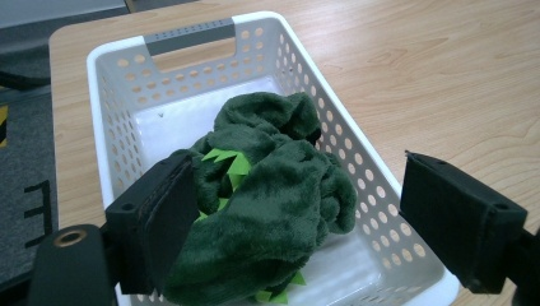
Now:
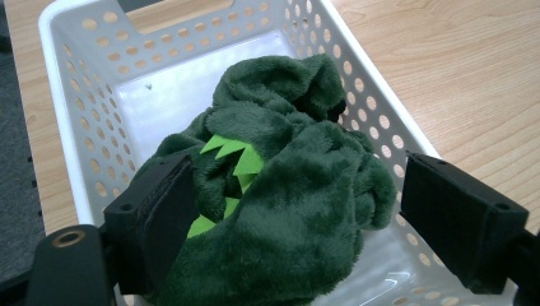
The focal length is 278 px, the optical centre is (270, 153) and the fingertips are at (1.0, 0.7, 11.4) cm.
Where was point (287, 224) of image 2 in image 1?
[266, 208]
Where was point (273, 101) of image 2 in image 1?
[261, 124]
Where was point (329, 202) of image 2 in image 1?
[299, 193]
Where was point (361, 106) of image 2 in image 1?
[331, 133]
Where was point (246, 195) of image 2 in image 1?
[236, 192]
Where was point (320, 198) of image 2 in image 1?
[292, 191]
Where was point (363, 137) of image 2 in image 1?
[333, 156]
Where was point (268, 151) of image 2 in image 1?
[255, 157]
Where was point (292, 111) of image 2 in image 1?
[276, 133]
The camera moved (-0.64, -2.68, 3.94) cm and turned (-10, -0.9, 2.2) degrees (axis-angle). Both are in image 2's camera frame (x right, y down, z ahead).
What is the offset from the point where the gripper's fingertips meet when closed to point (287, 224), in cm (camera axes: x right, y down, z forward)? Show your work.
Same point in image 1: (266, 208)
Lens distortion: small
With the camera's turn undone = (266, 208) rotated by (10, 0.9, -2.2) degrees = (272, 159)
Disparity in y = 159 − 224 = -65 px
Pixels from centre = 159 − 153 = 6 px
Depth = (focal length × move down − pixels from centre × move ahead) ÷ disparity = (278 × (-2.68) − 6 × 3.94) ÷ (-65) = (-745.04 − 23.64) ÷ (-65) = -768.68 ÷ (-65) = 11.8 cm
Right of the camera = (x − centre x) × depth ÷ focal length = (287 − 270) × 11.8 ÷ 278 = 0.7 cm
Down from the camera = (y − centre y) × depth ÷ focal length = (224 − 153) × 11.8 ÷ 278 = 3.0 cm
From the fingertips = (right, down, depth) − fingertips = (0.7, 3.0, 11.8) − (1.0, 0.7, 11.4) = (-0.3, 2.3, 0.4) cm
Between the fingers? no
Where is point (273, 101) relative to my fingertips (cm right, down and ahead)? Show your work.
Same point in image 1: (261, 124)
Lens distortion: small
With the camera's turn undone = (261, 124) rotated by (10, 0.9, -2.2) degrees = (263, 74)
Disparity in y = 74 − 101 = -27 px
Pixels from centre = 74 − 153 = -79 px
Depth = (focal length × move down − pixels from centre × move ahead) ÷ disparity = (278 × (-2.68) − (-79) × 3.94) ÷ (-27) = (-745.04 − (-311.26)) ÷ (-27) = -433.78 ÷ (-27) = 16.1 cm
Right of the camera = (x − centre x) × depth ÷ focal length = (273 − 270) × 16.1 ÷ 278 = 0.2 cm
Down from the camera = (y − centre y) × depth ÷ focal length = (101 − 153) × 16.1 ÷ 278 = -3.0 cm
From the fingertips = (right, down, depth) − fingertips = (0.2, -3.0, 16.1) − (1.0, 0.7, 11.4) = (-0.8, -3.7, 4.7) cm
Between the fingers? no
